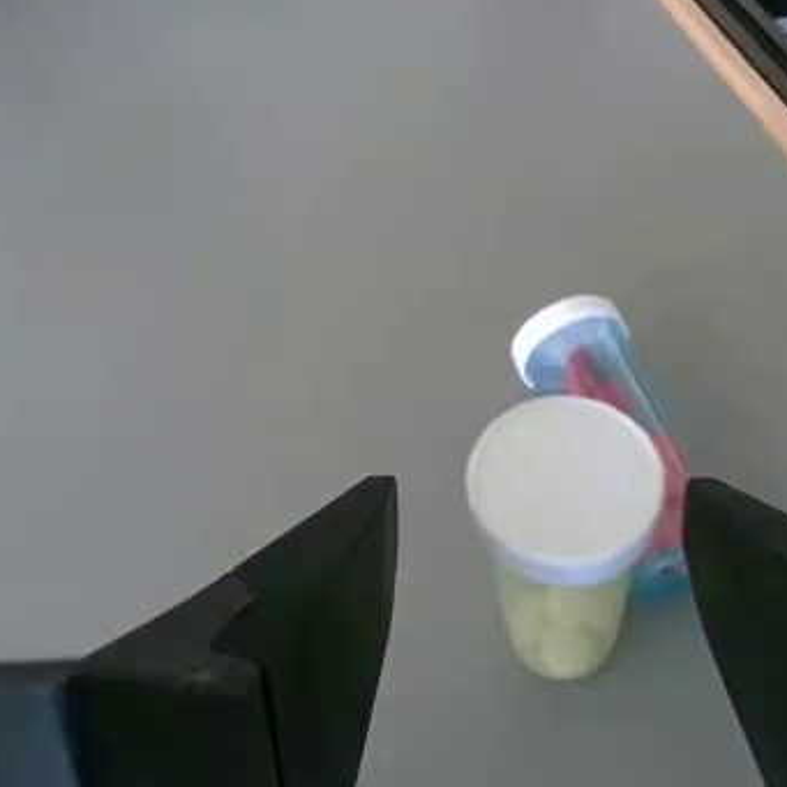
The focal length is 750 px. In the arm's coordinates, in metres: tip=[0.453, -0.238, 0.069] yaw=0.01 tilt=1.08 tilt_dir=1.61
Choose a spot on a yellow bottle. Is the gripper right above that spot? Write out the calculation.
Yellow bottle: at (559, 534)
Going straight down, the gripper lands at: (543, 509)
Gap right in the image ≈ 0.001 m
Gap up in the image ≈ -0.010 m
Image right, in the arm's axes = (cos(yaw), sin(yaw)) = (cos(0.01), sin(0.01)) = (1.000, 0.010)
Image up, in the arm's axes = (-sin(yaw), cos(yaw)) = (-0.010, 1.000)
Move = gap right · image right + gap up · image up = 0.001 · (1.000, 0.010) + (-0.010) · (-0.010, 1.000) = (0.001, -0.010) m
Target = tip + move = (0.453, -0.238) + (0.001, -0.010) = (0.454, -0.248) m
Distance to move = √(0.001² + (-0.010)²) = 0.010 m
Lined up (within 0.02 m)? 0.010 < 0.02, so yes
